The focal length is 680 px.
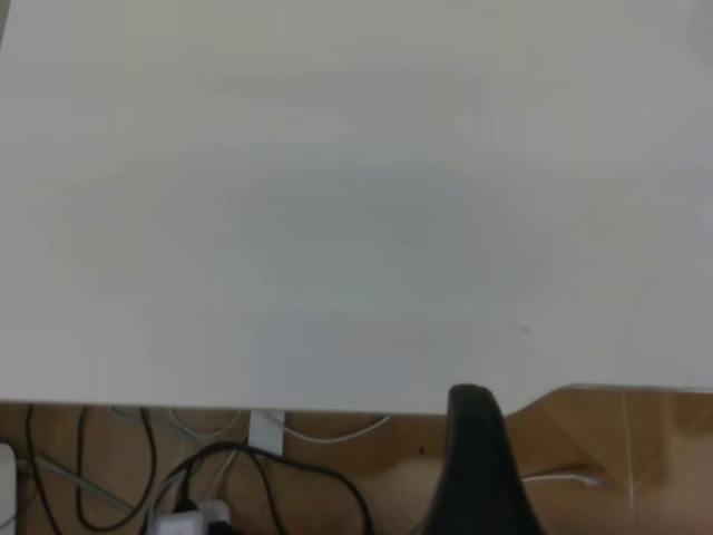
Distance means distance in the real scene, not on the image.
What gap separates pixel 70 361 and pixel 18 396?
4.1 cm

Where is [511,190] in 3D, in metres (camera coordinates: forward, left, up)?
(0.521, -0.113, 0.065)

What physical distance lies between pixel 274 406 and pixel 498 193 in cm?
23.0

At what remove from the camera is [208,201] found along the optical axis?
52.4cm

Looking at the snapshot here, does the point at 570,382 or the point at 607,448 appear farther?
the point at 607,448

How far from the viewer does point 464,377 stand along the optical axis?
478 millimetres

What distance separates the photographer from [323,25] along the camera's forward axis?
1.867 feet

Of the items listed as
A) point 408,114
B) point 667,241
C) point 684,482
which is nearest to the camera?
point 667,241

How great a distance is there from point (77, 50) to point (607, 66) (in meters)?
0.431

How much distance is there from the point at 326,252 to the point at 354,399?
11.1 cm

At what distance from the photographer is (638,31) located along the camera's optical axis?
56.0 centimetres

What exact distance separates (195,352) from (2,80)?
284 millimetres

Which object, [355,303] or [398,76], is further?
[398,76]

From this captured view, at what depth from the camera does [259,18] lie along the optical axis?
572mm

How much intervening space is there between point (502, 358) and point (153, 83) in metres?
0.351

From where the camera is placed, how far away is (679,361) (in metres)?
0.476

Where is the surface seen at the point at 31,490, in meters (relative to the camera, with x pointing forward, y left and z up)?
(1.244, 0.600, -0.389)

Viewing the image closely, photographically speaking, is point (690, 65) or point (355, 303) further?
point (690, 65)

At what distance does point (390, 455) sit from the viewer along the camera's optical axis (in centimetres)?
118.7

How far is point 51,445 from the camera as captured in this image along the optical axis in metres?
1.267

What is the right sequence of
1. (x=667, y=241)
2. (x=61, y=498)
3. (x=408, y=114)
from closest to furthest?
(x=667, y=241) → (x=408, y=114) → (x=61, y=498)

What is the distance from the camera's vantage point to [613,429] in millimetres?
1103

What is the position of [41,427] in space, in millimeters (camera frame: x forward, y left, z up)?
(1278, 597, -282)
